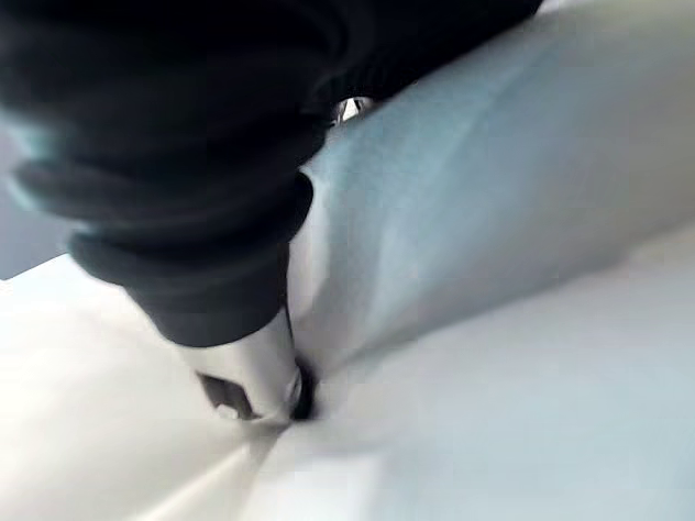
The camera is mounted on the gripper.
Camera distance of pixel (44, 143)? 61 mm
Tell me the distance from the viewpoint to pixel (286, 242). 94 mm
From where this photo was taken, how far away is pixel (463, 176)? 124 mm
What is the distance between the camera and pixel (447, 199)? 116 mm
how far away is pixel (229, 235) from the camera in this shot 82 mm
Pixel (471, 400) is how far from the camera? 112 mm
